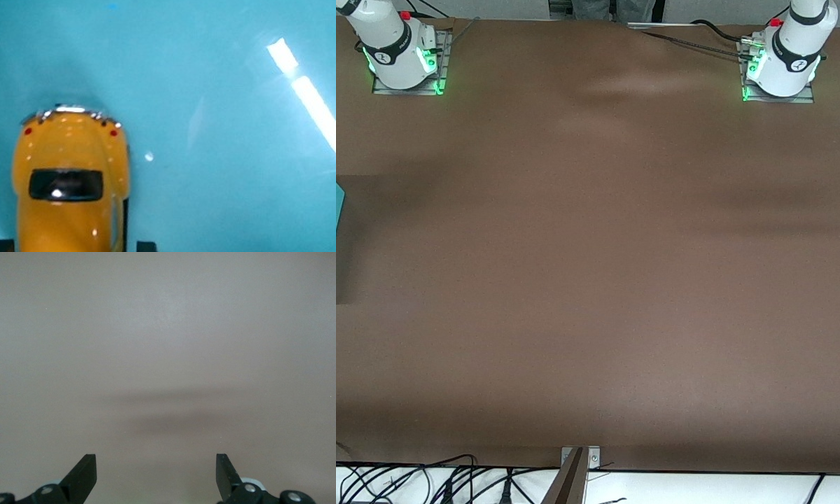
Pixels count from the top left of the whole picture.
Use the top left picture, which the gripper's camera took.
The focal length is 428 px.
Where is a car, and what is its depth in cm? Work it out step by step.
Position in the image: (68, 208)
Edge pixels: (18, 225), (127, 225)
Size in the image = 127 - 18 = 109 px
True size ≈ 4.1 cm
Distance from the camera = focal length * true size / size in the image = 428 * 4.1 / 109 = 16.1 cm
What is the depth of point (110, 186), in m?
0.15
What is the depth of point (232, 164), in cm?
18.0
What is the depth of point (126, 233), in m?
0.18
